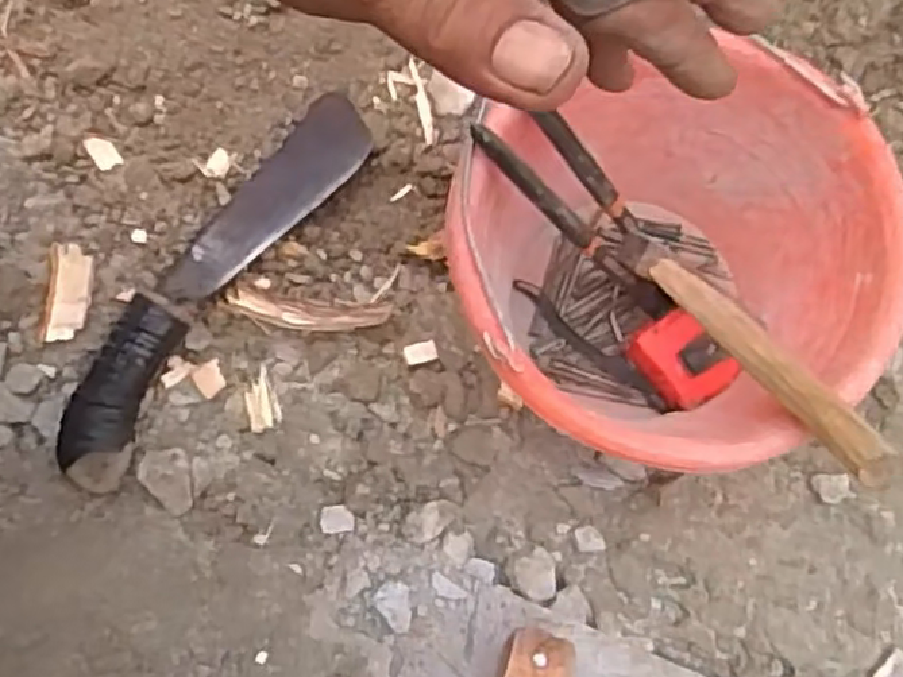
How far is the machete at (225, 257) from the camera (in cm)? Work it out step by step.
Opposite edges: (348, 99), (64, 473)
Real size ~ 32.2 cm
Apparent size = sqrt((348 - 64)**2 + (473 - 99)**2) = 470 px
Focal length ~ 910 px
Depth = focal length * real size / apparent size = 910 * 32.2 / 470 = 62.3 cm
